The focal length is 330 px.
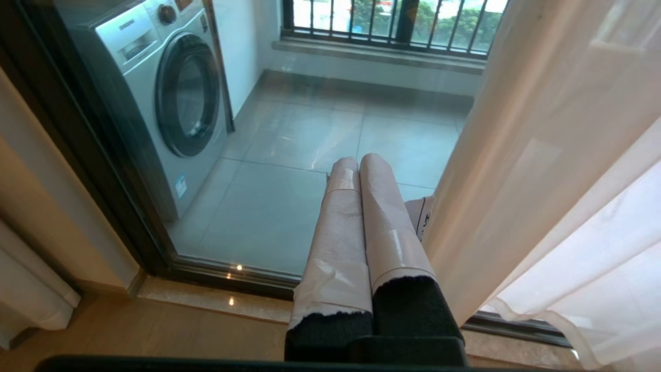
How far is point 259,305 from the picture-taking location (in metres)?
1.200

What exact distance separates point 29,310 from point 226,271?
0.590 metres

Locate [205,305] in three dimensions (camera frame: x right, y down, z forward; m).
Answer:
(-0.463, 0.428, 1.206)

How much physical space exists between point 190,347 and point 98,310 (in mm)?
405

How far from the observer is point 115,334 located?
1149 millimetres

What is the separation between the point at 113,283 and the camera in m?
1.147

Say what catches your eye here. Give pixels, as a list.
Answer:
- washing machine [170, 93]

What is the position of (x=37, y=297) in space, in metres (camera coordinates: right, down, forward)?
(-0.907, 0.336, 1.005)

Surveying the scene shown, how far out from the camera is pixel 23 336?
1142 mm

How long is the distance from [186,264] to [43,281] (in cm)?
41.7

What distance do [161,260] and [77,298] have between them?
0.311 metres

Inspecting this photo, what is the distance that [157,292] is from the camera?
1.248 m

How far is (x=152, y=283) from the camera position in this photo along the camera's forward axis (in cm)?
127.1

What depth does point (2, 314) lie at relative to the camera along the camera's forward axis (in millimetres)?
1006

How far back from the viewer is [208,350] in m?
1.102
